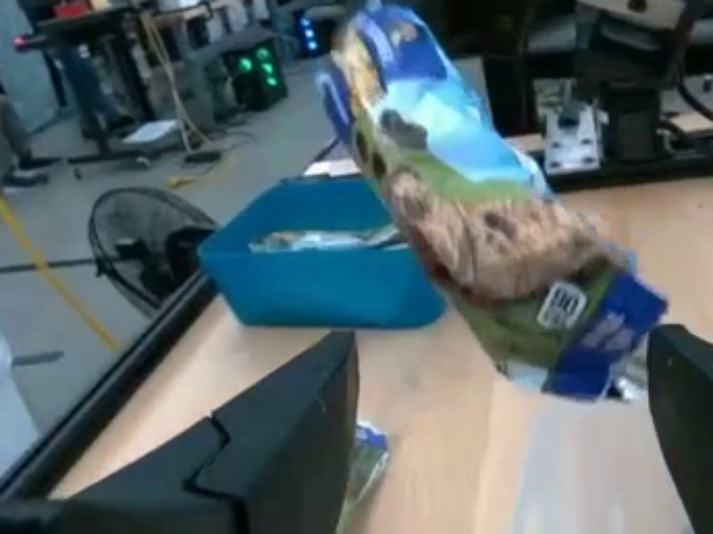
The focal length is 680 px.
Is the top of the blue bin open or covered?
The top of the blue bin is open.

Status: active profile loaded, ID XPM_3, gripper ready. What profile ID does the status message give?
XPM_3

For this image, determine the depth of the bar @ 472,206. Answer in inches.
4.8 inches.

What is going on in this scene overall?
A colorful snack wrapper is in front of the camera, above a light wooden tabletop, with dark gripper fingers at the edges of the view. A plastic bin holding something inside sits on the table. Behind it is a cluttered workspace with a fan, cables and equipment on the floor.

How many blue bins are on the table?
There is one blue bin on the table.

